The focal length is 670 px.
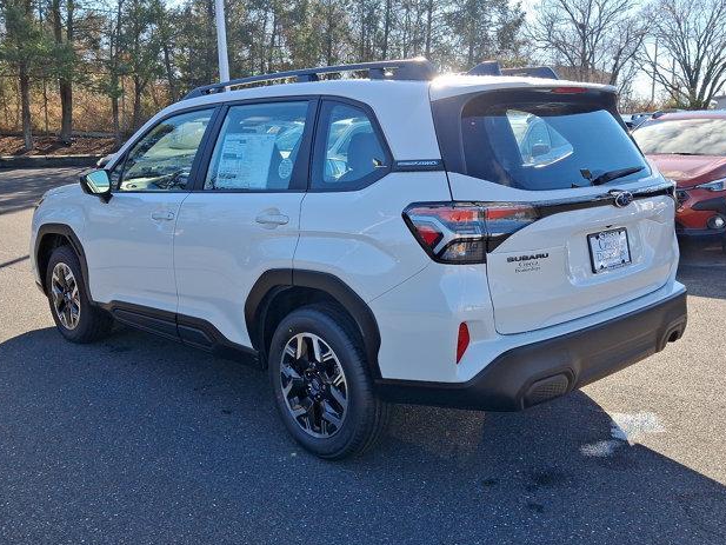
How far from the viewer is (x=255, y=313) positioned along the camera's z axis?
3.52 m

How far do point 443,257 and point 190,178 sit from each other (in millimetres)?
1897

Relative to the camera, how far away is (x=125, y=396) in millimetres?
4136

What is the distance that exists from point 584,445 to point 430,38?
3438cm

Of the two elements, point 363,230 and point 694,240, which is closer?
point 363,230

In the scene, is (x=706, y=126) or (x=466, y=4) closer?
(x=706, y=126)

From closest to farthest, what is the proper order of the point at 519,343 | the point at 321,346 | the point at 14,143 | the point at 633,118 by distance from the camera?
the point at 519,343 < the point at 321,346 < the point at 633,118 < the point at 14,143

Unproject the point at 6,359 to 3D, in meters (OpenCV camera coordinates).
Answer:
(-2.52, 0.62, 4.77)

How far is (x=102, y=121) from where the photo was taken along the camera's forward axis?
32155mm

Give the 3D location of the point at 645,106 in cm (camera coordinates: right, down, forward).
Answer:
(2295, -1348, 5477)

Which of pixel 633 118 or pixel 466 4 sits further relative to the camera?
pixel 466 4

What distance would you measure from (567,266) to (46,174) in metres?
20.8

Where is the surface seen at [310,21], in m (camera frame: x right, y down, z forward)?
(-2.47, -11.71, 31.52)

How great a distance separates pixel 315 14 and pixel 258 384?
3073cm

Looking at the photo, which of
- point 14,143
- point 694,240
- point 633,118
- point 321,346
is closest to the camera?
point 321,346

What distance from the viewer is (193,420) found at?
12.4 ft

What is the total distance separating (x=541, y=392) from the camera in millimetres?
2783

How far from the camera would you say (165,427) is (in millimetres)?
3706

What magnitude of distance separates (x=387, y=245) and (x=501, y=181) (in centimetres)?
54

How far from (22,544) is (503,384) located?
2021 mm

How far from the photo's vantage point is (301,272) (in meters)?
3.18

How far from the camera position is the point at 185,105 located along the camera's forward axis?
418 centimetres

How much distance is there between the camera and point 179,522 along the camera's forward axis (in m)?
2.82
